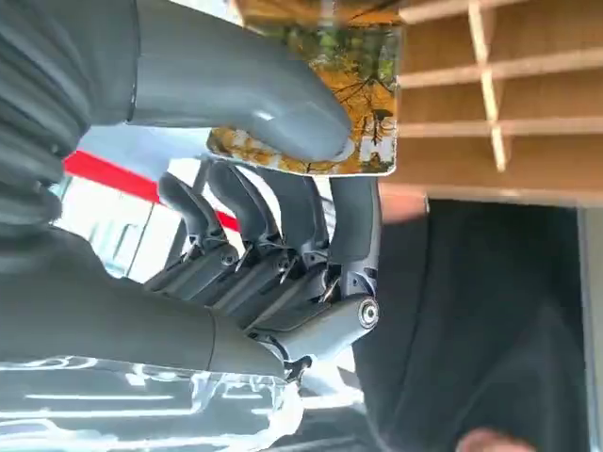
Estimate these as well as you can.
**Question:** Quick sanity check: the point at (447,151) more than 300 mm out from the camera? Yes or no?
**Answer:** No.

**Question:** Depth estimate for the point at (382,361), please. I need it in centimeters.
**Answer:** 56.5 cm, roughly.

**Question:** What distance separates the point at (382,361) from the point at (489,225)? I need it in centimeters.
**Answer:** approx 25.3 cm

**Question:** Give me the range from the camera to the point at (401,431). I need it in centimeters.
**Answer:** The point at (401,431) sits about 52.8 cm away.

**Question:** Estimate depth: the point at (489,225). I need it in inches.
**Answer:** Approximately 22.8 in.

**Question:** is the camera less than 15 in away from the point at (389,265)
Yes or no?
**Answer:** No.

